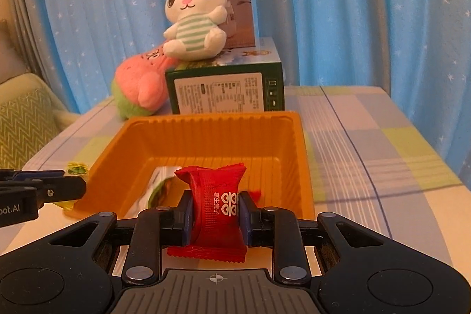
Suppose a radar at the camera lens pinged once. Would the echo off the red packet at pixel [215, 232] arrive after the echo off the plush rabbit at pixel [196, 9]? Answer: No.
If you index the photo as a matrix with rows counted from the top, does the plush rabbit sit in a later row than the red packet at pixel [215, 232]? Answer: No.
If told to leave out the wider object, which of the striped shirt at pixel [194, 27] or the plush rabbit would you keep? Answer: The striped shirt.
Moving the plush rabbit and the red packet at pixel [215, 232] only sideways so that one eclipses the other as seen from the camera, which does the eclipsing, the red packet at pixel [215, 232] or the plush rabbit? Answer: The red packet.
